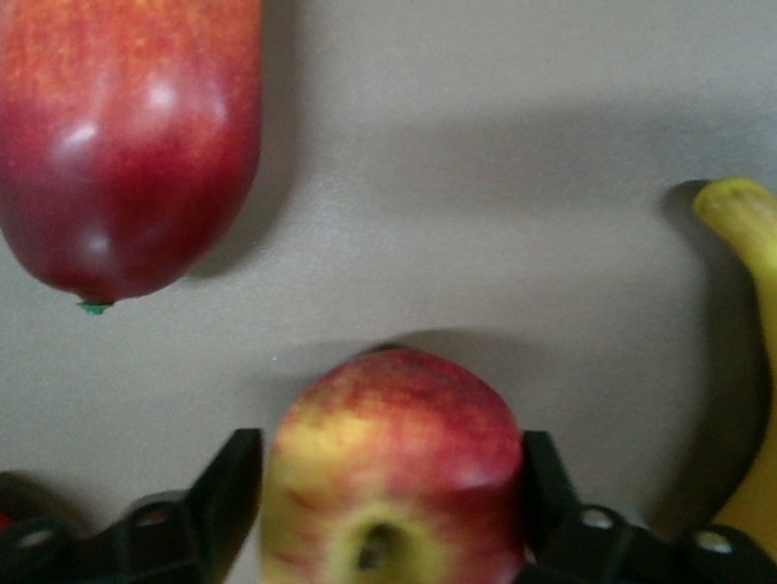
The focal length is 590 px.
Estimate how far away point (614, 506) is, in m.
0.183
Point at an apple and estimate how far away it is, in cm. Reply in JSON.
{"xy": [389, 507], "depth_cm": 12.3}
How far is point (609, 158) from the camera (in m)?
0.176
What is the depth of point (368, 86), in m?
0.177
